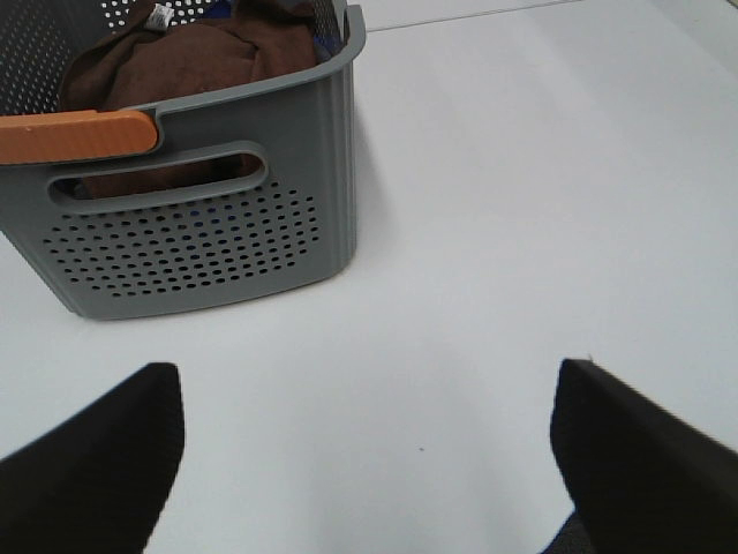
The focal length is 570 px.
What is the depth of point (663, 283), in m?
0.447
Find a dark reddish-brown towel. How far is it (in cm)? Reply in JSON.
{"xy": [190, 59], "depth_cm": 42.0}
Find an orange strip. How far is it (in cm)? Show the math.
Position in the image: (75, 135)
Edge pixels: (78, 111), (82, 161)
Span in pixels = √((82 - 78)² + (161 - 111)²) = 50 px
Actual span ≈ 2.5 cm
Distance = focal length × actual span / span in pixels = 570 × 2.5 / 50 = 28.5 cm
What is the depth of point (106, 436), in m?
0.088
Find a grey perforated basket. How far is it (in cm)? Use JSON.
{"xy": [197, 231], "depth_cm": 36.3}
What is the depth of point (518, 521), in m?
0.338
